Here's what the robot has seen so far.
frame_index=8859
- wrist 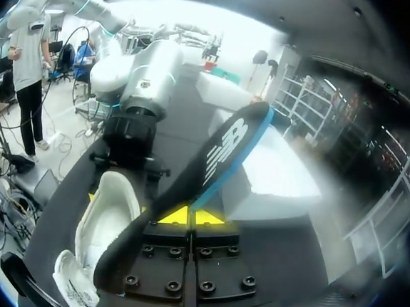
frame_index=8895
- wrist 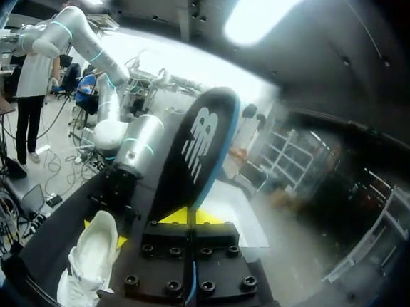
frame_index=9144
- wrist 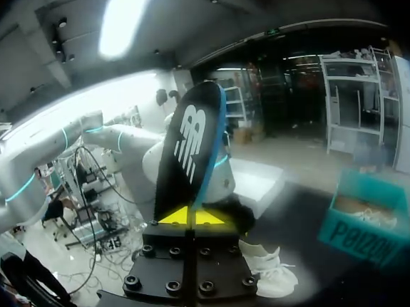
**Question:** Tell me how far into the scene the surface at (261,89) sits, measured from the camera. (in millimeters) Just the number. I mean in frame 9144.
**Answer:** 3272

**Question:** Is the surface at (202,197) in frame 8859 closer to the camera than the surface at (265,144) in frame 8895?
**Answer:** yes

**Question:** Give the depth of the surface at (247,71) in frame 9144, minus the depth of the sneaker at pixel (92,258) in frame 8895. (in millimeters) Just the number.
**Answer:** 2782

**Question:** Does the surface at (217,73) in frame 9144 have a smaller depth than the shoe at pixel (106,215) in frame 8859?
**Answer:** no

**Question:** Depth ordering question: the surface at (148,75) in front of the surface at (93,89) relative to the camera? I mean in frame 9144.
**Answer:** no

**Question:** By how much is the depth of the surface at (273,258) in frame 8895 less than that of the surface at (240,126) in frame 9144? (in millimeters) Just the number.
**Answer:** 2177

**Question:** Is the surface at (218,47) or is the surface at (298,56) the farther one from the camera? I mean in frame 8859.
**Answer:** surface at (298,56)

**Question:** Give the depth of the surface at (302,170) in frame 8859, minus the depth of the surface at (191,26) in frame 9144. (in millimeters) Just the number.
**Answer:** -2335

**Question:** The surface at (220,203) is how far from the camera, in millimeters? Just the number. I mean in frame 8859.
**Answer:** 336

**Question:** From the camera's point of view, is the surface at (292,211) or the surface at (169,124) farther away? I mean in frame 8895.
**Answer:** surface at (292,211)

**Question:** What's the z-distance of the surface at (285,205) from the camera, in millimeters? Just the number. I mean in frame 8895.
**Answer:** 2802

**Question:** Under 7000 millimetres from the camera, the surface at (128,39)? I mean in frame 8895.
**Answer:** yes

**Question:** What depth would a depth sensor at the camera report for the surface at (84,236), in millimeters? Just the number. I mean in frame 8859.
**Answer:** 137

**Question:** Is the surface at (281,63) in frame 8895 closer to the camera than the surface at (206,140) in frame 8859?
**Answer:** no

